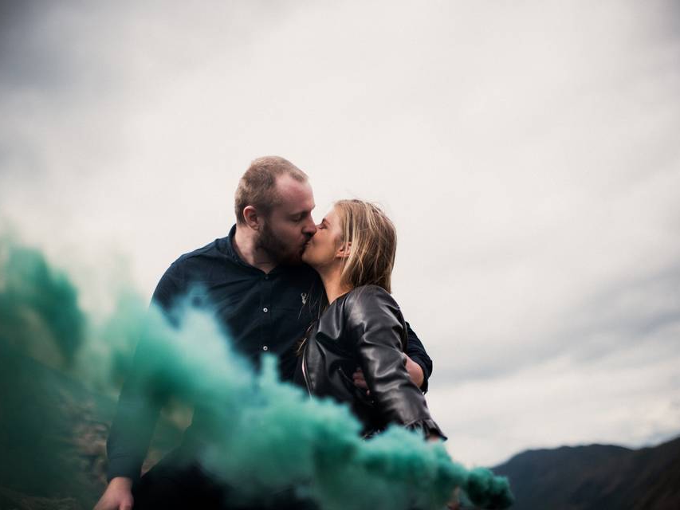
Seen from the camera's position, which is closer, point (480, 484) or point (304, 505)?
point (480, 484)

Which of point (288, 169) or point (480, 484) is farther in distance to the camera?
point (288, 169)

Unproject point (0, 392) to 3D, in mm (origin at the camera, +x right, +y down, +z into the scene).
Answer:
(-2164, 877, 3533)

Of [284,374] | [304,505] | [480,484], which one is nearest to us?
[480,484]

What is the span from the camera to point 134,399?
3.66 meters

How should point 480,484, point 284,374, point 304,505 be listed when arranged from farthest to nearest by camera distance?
point 284,374 > point 304,505 > point 480,484

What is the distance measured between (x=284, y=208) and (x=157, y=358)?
4.67 feet

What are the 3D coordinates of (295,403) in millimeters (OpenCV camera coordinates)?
(-239, 795, 2997)

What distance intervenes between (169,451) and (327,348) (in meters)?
1.31

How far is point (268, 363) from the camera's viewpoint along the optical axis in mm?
3808

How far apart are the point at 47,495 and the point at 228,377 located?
145 cm

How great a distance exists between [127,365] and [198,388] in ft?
1.95

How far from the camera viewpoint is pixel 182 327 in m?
3.87

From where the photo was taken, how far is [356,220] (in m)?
3.83

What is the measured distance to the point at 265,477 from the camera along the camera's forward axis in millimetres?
3124

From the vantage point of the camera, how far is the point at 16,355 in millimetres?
3510

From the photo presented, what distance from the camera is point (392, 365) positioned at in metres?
2.85

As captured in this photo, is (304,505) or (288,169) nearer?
(304,505)

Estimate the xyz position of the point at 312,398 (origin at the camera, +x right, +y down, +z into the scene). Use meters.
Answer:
(-0.15, 0.80, 3.12)

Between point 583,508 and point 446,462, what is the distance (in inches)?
2619

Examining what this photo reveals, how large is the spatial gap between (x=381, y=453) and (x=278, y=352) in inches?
59.2

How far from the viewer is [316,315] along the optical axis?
4.10 m

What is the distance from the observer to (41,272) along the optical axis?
3712 millimetres
